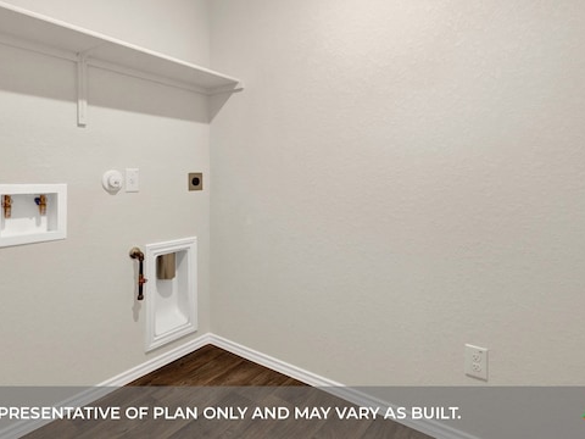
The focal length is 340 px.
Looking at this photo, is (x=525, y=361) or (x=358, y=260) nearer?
(x=525, y=361)

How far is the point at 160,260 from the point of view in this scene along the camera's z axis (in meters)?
2.13

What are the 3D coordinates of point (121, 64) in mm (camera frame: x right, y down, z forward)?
(-885, -801, 1736)

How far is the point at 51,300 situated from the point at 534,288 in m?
2.03

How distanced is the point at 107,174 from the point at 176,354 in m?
1.17

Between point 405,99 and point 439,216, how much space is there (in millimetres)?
532

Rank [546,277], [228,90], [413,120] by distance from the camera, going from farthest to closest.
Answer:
[228,90]
[413,120]
[546,277]

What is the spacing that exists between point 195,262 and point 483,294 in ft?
5.37

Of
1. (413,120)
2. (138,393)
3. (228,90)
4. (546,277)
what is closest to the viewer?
(546,277)

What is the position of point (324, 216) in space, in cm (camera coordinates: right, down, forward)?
(17, -2, 179)

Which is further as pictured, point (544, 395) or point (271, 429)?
point (271, 429)

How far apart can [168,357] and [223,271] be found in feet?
2.02

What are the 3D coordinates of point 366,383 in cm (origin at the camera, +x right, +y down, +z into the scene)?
(37, 83, 171)

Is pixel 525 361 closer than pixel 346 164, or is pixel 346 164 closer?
pixel 525 361

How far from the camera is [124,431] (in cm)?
150

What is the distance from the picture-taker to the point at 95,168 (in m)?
1.67

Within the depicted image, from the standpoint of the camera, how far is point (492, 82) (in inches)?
51.3

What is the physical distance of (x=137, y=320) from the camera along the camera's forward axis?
1.90 m

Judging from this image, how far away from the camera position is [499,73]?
1.29 metres

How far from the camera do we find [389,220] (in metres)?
1.58

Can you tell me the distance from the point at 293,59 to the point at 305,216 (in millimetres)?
849

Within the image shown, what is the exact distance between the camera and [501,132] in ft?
4.26

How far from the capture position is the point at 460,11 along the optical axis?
136cm
